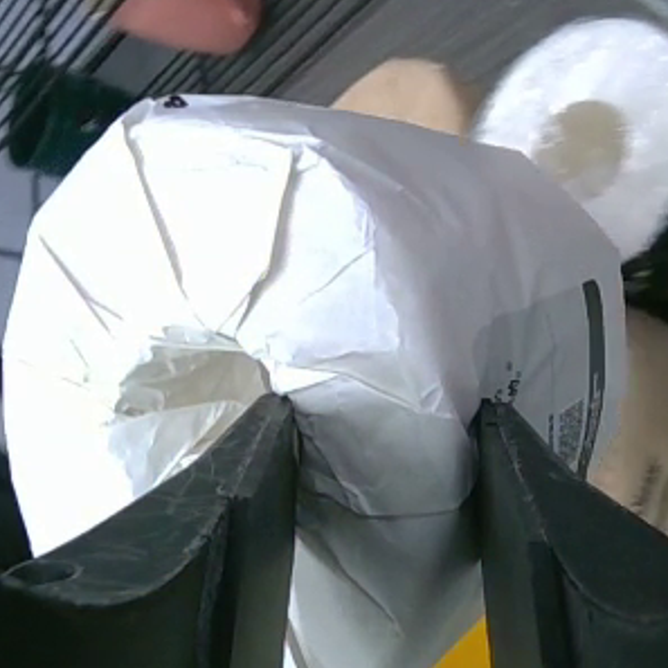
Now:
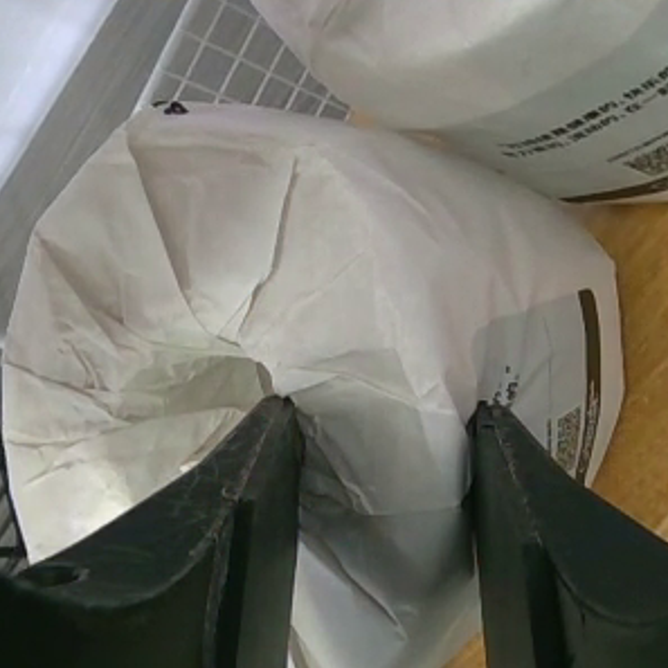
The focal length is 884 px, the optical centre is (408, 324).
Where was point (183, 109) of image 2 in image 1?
moved
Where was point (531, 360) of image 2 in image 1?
moved
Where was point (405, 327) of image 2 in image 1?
moved
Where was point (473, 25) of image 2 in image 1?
out of view
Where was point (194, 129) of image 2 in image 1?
moved
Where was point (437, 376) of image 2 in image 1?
moved
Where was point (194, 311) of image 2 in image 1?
moved
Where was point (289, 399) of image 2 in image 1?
moved
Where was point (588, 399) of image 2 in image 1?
moved
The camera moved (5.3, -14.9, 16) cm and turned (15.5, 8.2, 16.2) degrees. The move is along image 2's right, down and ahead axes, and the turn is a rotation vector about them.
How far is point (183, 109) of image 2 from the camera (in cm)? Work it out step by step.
In image 1: it moved, so can't triangulate
Depth by eye ≈ 14.6 cm
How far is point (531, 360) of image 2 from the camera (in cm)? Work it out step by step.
In image 1: it moved, so can't triangulate
Depth by eye ≈ 16.1 cm
